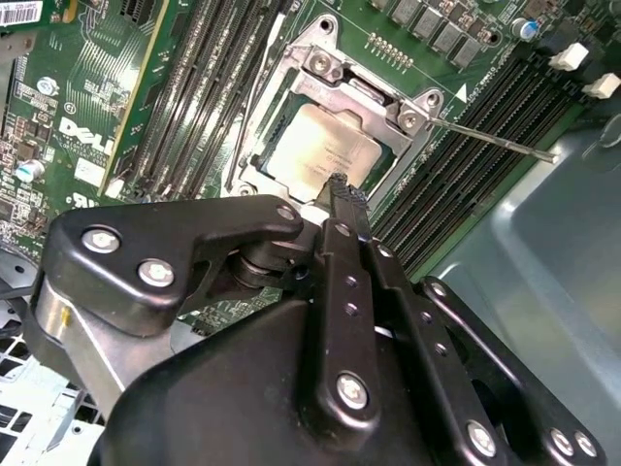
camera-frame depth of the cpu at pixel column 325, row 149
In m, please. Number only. 0.175
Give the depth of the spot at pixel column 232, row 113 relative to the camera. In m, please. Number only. 0.172
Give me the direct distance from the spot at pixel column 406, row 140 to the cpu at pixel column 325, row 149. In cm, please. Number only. 3.6
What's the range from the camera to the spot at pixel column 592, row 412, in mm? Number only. 119
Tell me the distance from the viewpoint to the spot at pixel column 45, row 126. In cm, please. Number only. 17.7
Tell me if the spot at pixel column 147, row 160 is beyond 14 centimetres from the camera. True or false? true
